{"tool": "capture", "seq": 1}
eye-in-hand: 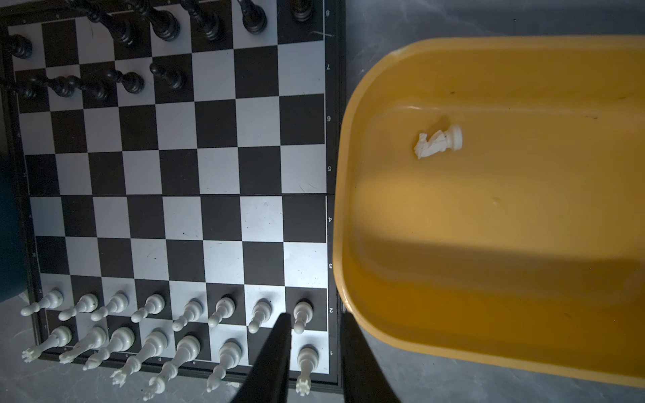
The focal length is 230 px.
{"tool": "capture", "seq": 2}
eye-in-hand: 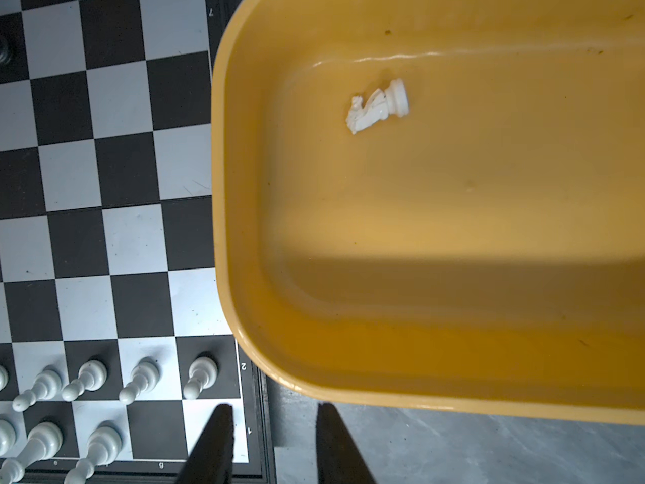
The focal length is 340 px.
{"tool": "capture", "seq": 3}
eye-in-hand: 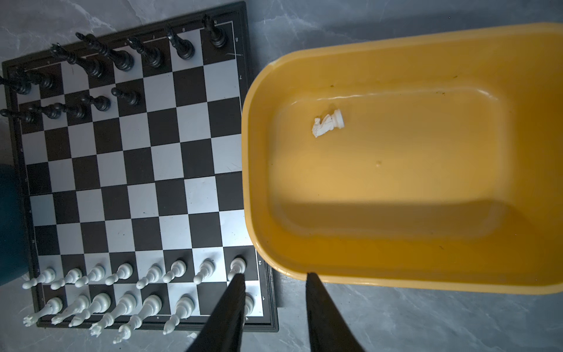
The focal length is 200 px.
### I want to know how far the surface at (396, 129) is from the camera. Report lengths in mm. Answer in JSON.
{"value_mm": 195}

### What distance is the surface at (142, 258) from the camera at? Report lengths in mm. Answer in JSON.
{"value_mm": 225}

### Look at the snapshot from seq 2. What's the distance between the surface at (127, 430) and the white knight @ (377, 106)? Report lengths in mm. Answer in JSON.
{"value_mm": 224}

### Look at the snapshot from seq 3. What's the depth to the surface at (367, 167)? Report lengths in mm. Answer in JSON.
{"value_mm": 201}

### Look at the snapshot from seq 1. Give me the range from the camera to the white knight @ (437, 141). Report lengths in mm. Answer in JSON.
{"value_mm": 169}

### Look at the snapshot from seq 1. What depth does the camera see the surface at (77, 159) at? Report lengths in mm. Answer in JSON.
{"value_mm": 205}

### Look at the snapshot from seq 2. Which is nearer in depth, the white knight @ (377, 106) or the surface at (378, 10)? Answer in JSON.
{"value": "surface at (378, 10)"}

